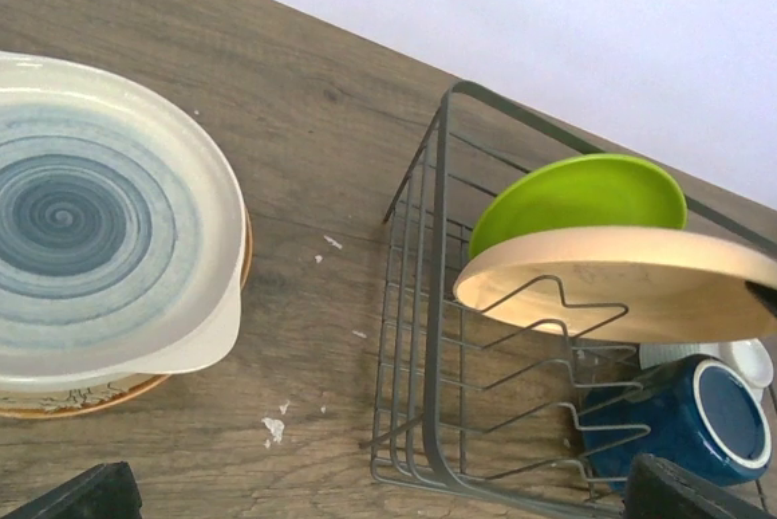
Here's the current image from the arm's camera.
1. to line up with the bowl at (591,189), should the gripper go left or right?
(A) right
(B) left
(A) right
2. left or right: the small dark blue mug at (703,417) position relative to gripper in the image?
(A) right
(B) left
(A) right
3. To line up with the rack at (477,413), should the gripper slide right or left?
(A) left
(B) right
(B) right
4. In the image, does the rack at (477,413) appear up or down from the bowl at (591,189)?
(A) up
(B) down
(B) down
